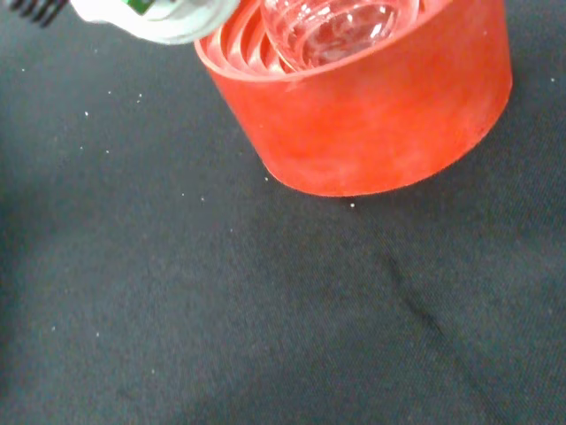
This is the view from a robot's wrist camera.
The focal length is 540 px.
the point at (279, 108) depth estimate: 6 inches.
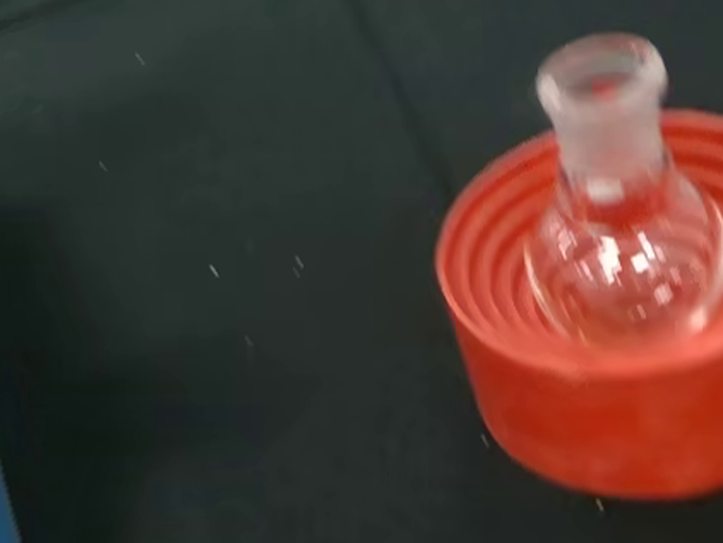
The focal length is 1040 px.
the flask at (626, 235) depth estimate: 10 inches.
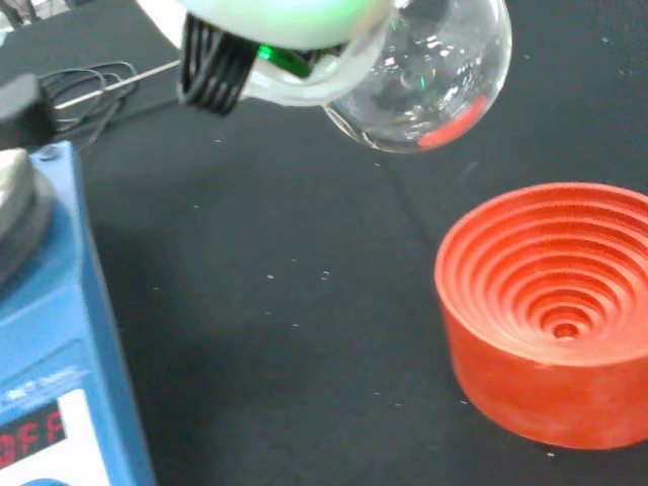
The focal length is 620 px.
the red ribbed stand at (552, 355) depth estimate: 8 inches.
